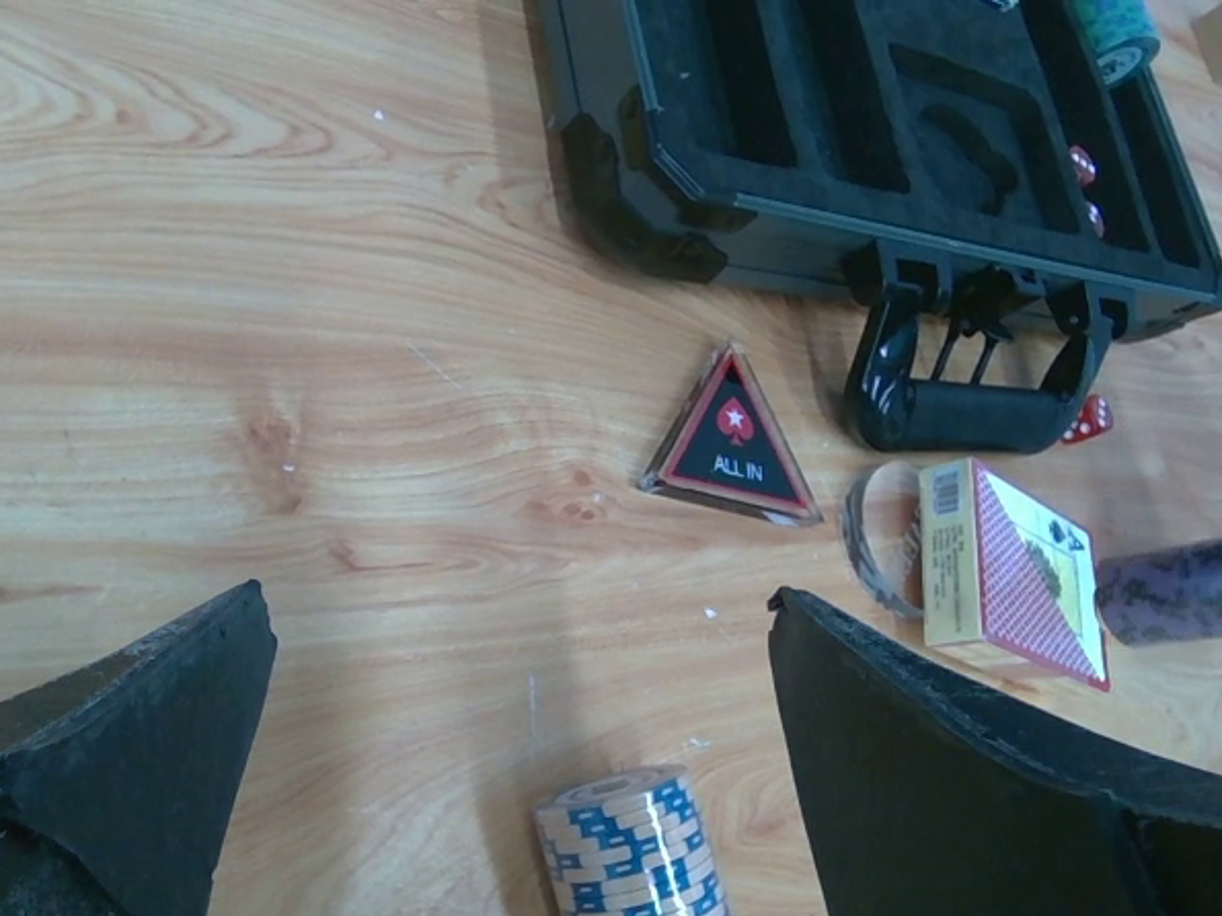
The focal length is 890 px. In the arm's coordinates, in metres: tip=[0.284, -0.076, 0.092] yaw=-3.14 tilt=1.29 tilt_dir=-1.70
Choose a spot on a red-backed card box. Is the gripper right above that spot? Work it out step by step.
Red-backed card box: pixel (1013, 571)
Spot straight below the gripper: (371, 680)
Gap right in the picture ≈ 0.214 m
Gap up in the picture ≈ 0.052 m
Picture right, in the arm's axes = (cos(yaw), sin(yaw)) = (cos(-3.14), sin(-3.14)) = (-1.000, -0.002)
Picture up, in the arm's axes = (-sin(yaw), cos(yaw)) = (0.002, -1.000)
Move = gap right · picture right + gap up · picture up = 0.214 · (-1.000, -0.002) + 0.052 · (0.002, -1.000) = (-0.214, -0.052) m
New position = tip + move = (0.284, -0.076) + (-0.214, -0.052) = (0.070, -0.128) m
Distance to move = √((-0.214)² + (-0.052)²) = 0.220 m
Lined up (within 0.02 m)? 0.220 ≥ 0.02, so no
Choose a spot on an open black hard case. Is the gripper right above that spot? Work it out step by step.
Open black hard case: pixel (606, 144)
Spot straight below the gripper: (371, 680)
Gap right in the picture ≈ 0.047 m
Gap up in the picture ≈ 0.157 m
Picture right, in the arm's axes = (cos(yaw), sin(yaw)) = (cos(-3.14), sin(-3.14)) = (-1.000, -0.002)
Picture up, in the arm's axes = (-sin(yaw), cos(yaw)) = (0.002, -1.000)
Move = gap right · picture right + gap up · picture up = 0.047 · (-1.000, -0.002) + 0.157 · (0.002, -1.000) = (-0.047, -0.157) m
New position = tip + move = (0.284, -0.076) + (-0.047, -0.157) = (0.237, -0.233) m
Distance to move = √((-0.047)² + (-0.157)²) = 0.164 m
Lined up (within 0.02 m)? 0.164 ≥ 0.02, so no
